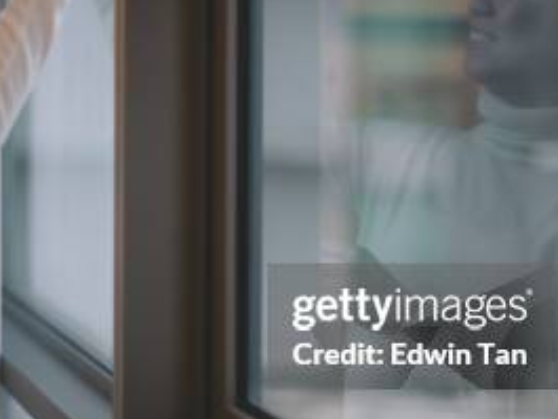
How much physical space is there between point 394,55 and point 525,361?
0.30 metres

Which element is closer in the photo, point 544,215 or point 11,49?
point 544,215

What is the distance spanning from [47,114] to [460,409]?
1.28m

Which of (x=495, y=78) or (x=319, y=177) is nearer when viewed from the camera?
(x=495, y=78)

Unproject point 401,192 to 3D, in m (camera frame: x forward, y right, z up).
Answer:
(1.14, 0.10, 0.01)

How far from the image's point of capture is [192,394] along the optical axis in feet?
4.98

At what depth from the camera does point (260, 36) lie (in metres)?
1.42

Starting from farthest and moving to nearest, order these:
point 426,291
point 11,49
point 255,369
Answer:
point 11,49 > point 255,369 > point 426,291

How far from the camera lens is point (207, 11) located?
58.4 inches

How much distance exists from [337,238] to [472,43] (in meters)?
0.30

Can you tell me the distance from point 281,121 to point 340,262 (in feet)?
0.65

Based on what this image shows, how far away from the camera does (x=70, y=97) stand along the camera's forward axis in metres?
2.06

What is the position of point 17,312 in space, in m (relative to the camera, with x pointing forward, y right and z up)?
(2.45, -0.49, -0.19)

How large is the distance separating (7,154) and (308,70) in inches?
50.6

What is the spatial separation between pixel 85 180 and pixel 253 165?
64cm

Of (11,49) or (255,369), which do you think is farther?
(11,49)

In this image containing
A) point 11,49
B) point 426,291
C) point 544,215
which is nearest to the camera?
point 544,215

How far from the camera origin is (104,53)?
1893 millimetres

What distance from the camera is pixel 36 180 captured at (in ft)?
7.55

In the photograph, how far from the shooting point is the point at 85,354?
202 cm

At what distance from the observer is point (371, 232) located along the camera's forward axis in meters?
1.19

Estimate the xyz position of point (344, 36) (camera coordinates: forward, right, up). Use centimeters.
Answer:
(123, 6, 16)

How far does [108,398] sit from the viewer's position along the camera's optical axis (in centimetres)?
187
